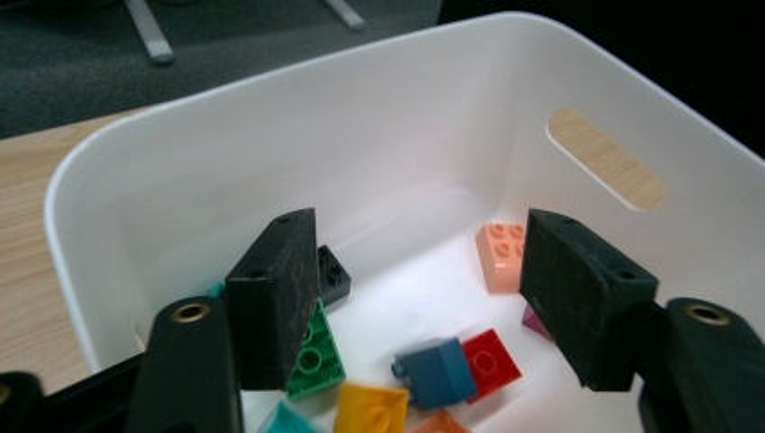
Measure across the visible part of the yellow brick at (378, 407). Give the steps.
Physical size: about 3.6 cm
Edges: (338, 407), (408, 407)
Apparent size = 408 - 338 = 70 px
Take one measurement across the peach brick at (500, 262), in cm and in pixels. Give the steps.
Physical size: about 5.1 cm
Edges: (500, 222), (500, 293)
Apparent size = 293 - 222 = 71 px
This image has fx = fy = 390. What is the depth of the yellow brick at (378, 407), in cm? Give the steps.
Depth = focal length * physical size / apparent size = 390 * 3.6 / 70 = 20.1 cm
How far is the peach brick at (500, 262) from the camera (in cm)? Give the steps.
Depth = focal length * physical size / apparent size = 390 * 5.1 / 71 = 28.0 cm
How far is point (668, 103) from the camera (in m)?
0.201
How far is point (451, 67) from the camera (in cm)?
22.6
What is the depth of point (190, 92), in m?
1.255
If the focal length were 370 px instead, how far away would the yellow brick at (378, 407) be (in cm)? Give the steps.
Depth = focal length * physical size / apparent size = 370 * 3.6 / 70 = 19.0 cm
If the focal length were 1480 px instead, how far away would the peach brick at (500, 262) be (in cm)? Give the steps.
Depth = focal length * physical size / apparent size = 1480 * 5.1 / 71 = 106.3 cm
